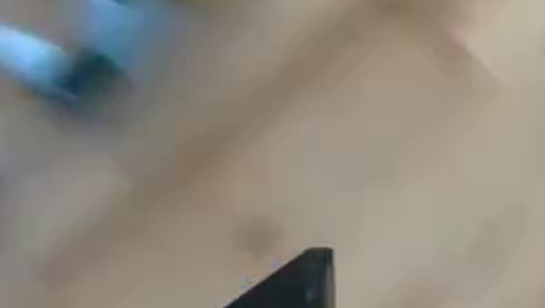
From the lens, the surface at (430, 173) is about 34 cm away.
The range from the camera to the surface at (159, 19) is 33 cm.
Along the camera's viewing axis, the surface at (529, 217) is 35 cm out.
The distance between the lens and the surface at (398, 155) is 34 cm.
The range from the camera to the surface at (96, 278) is 27 cm.
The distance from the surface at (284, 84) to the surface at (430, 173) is 9 cm.
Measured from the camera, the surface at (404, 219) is 32 cm away.
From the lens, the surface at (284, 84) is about 34 cm away.
